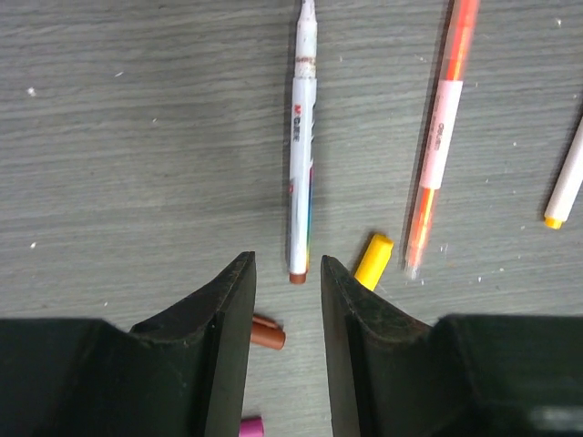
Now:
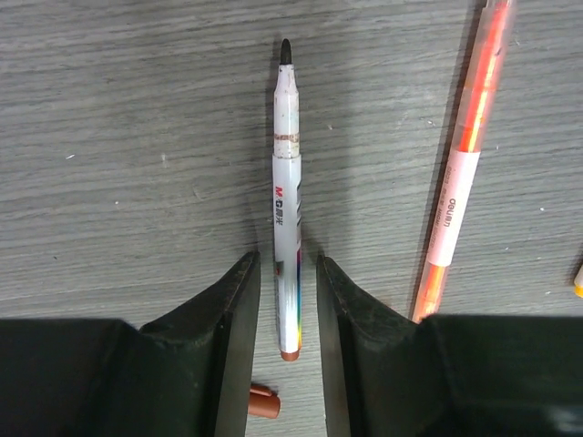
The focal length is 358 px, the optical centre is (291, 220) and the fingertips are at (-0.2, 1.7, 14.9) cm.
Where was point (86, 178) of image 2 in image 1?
[130, 96]
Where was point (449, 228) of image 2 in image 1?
[439, 152]
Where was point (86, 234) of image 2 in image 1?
[123, 150]
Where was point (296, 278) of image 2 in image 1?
[308, 196]
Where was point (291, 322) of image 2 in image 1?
[301, 241]
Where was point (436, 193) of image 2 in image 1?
[427, 124]
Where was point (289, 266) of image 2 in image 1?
[302, 182]
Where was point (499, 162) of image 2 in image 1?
[478, 98]
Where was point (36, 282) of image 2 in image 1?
[71, 199]
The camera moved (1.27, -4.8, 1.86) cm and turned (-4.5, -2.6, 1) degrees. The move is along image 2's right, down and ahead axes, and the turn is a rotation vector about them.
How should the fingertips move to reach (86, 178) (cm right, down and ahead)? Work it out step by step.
In image 1: (130, 96)
Lens distortion: small
With the camera's turn undone = (130, 96) rotated by (4.5, 2.6, -1) degrees = (142, 69)
Disparity in y = 69 - 178 = -109 px
Pixels from centre = 69 - 220 = -151 px
Depth = (focal length * move down - pixels from centre * move ahead) / disparity = (358 * (-4.8) - (-151) * 1.86) / (-109) = (-1718.4 - (-280.86)) / (-109) = -1437.54 / (-109) = 13.2 cm
Right of the camera = (x - centre x) * depth / focal length = (86 - 291) * 13.2 / 358 = -7.6 cm
Down from the camera = (y - centre y) * depth / focal length = (178 - 220) * 13.2 / 358 = -1.5 cm
From the fingertips = (right, down, depth) - fingertips = (-7.6, -1.5, 13.2) - (-0.2, 1.7, 14.9) = (-7.4, -3.2, -1.7) cm
Between the fingers? no
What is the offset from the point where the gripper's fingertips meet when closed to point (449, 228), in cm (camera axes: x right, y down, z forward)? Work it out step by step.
In image 1: (439, 152)
Lens distortion: small
With the camera's turn undone = (439, 152) rotated by (4.5, 2.6, -1) degrees = (460, 118)
Disparity in y = 118 - 228 = -110 px
Pixels from centre = 118 - 220 = -102 px
Depth = (focal length * move down - pixels from centre * move ahead) / disparity = (358 * (-4.8) - (-102) * 1.86) / (-110) = (-1718.4 - (-189.72)) / (-110) = -1528.68 / (-110) = 13.9 cm
Right of the camera = (x - centre x) * depth / focal length = (449 - 291) * 13.9 / 358 = 6.1 cm
Down from the camera = (y - centre y) * depth / focal length = (228 - 220) * 13.9 / 358 = 0.3 cm
From the fingertips = (right, down, depth) - fingertips = (6.1, 0.3, 13.9) - (-0.2, 1.7, 14.9) = (6.3, -1.4, -1.0) cm
Between the fingers? no
